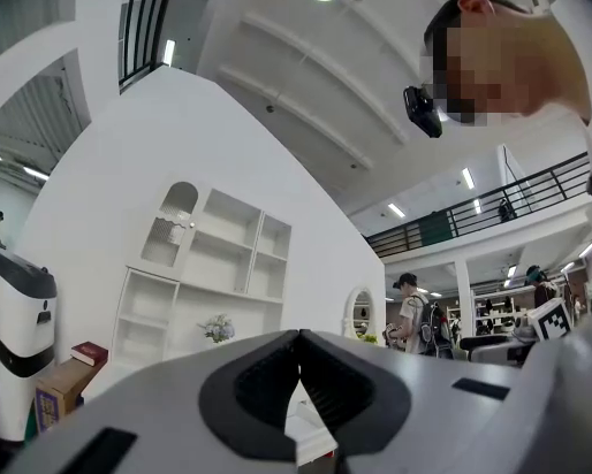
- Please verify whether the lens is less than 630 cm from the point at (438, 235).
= yes
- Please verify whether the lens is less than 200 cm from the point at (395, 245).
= no
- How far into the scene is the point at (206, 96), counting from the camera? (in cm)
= 163
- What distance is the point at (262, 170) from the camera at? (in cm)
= 174
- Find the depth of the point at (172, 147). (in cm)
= 125
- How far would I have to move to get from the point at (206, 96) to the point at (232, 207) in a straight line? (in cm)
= 161
